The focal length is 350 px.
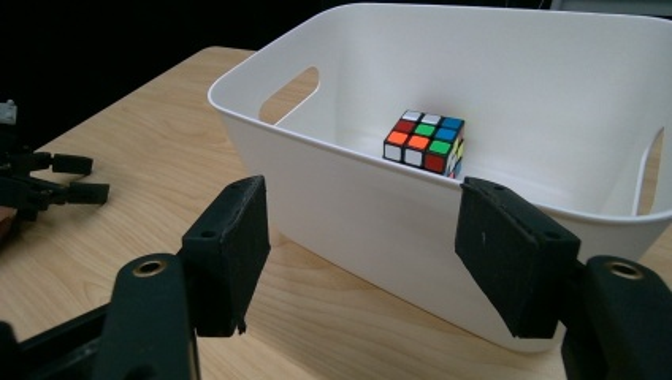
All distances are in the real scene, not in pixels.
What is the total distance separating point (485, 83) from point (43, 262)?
46.2 centimetres

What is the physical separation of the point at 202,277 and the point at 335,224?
0.157 meters

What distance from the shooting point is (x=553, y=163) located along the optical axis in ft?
0.951

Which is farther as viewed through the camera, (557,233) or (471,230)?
(471,230)

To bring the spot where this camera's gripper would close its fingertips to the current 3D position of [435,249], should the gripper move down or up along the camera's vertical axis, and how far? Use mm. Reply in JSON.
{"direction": "down", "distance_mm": 25}

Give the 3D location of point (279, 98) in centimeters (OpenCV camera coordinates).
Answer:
(-8.2, -13.4, 50.9)

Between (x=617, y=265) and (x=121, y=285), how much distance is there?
3.66 inches

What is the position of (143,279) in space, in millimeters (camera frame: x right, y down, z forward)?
(-35, 17, 63)

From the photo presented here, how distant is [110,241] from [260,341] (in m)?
0.215

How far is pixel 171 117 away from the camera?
0.523 metres

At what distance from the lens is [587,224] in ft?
0.388

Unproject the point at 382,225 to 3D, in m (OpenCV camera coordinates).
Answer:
(0.026, 0.020, 0.191)

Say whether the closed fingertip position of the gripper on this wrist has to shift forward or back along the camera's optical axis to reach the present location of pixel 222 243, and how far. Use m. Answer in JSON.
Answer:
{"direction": "back", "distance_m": 0.043}

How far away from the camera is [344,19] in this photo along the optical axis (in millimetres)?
316

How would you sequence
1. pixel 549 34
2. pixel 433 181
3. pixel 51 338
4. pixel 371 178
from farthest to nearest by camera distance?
pixel 549 34
pixel 371 178
pixel 433 181
pixel 51 338

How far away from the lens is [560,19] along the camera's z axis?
0.761 ft

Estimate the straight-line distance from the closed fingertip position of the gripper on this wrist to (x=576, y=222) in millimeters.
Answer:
76

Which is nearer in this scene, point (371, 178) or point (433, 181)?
point (433, 181)

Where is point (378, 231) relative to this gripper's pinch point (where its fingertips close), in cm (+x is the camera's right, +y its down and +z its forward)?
(1.6, 1.8, 8.8)

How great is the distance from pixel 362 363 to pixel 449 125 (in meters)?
0.205

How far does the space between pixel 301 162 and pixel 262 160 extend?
0.043 m

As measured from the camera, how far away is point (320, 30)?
0.309 metres

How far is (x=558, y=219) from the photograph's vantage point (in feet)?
0.401

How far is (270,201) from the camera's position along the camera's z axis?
269 millimetres

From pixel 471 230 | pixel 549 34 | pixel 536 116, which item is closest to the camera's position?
pixel 471 230

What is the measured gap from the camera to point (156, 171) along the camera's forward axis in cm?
43.3

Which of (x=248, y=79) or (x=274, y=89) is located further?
(x=274, y=89)
